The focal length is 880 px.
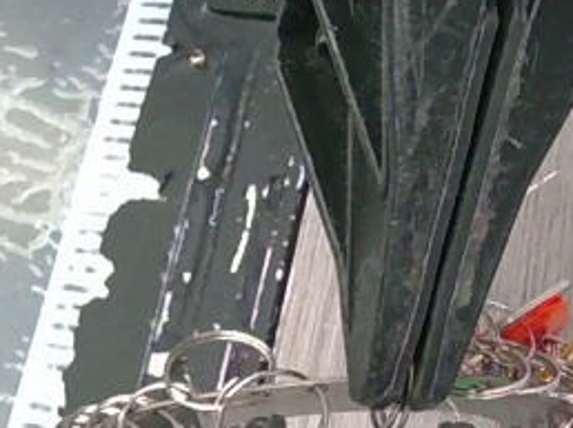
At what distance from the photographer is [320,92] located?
0.178m

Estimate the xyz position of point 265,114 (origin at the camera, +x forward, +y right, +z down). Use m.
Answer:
(0.496, -0.010, -0.054)

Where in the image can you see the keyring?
[300, 389]

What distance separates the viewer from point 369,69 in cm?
15.7

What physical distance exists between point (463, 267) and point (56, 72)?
17.23 inches

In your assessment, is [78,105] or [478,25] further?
[78,105]

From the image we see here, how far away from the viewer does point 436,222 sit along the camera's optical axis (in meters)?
0.138

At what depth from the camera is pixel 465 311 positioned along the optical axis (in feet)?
0.463

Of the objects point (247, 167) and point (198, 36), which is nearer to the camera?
point (247, 167)

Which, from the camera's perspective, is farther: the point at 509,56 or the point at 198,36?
the point at 198,36

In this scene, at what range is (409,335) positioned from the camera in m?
0.143

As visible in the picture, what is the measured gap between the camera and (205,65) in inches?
20.24

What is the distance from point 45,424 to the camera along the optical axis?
45.4cm

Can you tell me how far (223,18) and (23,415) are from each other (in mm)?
247

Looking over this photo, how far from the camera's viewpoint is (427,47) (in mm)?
130

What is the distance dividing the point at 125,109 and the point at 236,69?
6.7cm

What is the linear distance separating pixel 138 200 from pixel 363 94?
0.349 m

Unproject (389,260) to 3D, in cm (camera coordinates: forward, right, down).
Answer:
(13.9, 1.7, 0.8)
